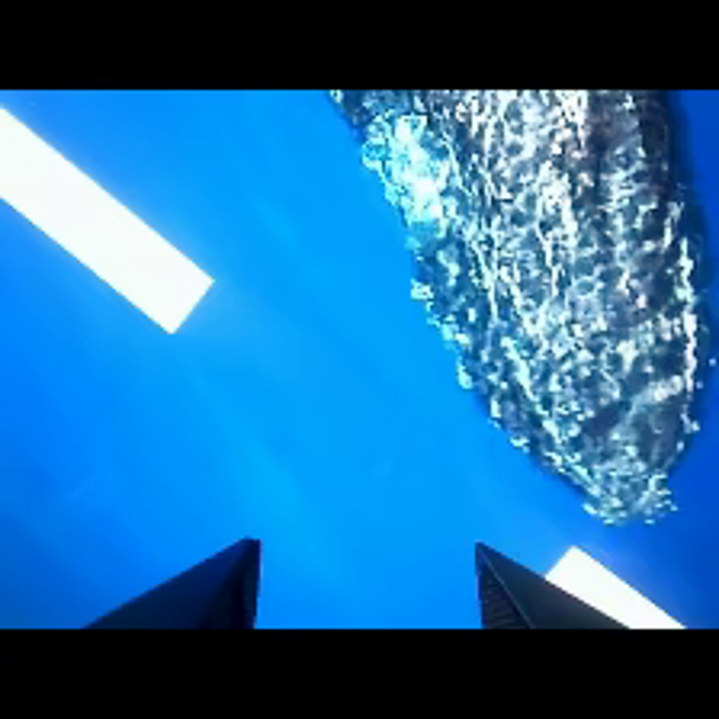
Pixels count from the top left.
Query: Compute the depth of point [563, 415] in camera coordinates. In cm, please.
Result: about 35.0 centimetres
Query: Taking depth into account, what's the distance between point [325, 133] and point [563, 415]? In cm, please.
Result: about 17.1 centimetres
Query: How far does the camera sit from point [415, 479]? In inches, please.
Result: about 14.1 inches
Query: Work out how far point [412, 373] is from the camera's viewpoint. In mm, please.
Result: about 348 millimetres
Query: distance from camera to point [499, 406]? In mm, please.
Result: about 350 millimetres
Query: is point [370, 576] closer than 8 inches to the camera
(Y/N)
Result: N
